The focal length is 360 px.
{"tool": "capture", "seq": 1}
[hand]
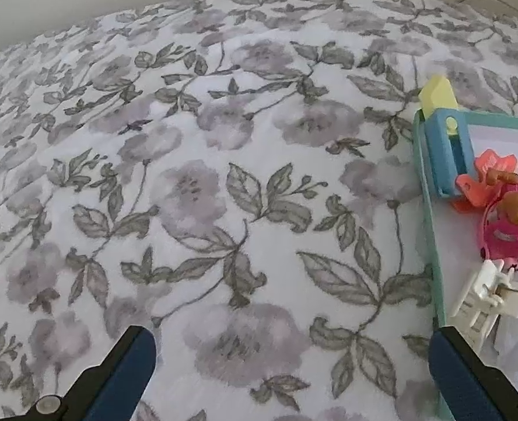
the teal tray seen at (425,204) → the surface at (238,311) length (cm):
14.7
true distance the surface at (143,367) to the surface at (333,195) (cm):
20.2
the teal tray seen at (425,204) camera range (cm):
22.6
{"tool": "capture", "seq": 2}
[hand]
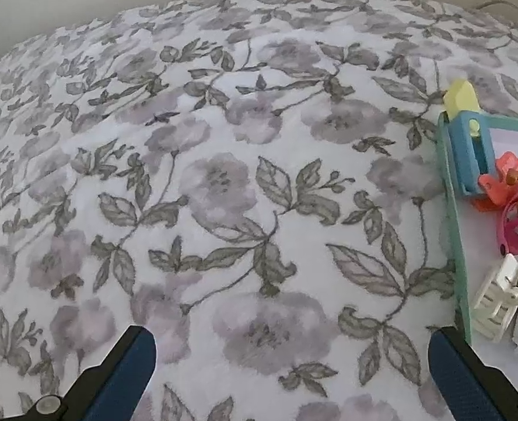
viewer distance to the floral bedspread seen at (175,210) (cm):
29.5
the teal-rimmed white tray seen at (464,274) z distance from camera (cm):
19.5
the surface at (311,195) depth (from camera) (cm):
27.9
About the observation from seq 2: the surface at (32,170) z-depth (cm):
36.6
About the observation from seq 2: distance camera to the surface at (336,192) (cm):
27.7
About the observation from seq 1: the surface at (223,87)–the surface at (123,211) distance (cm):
16.0
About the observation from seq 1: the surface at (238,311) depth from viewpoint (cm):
23.4
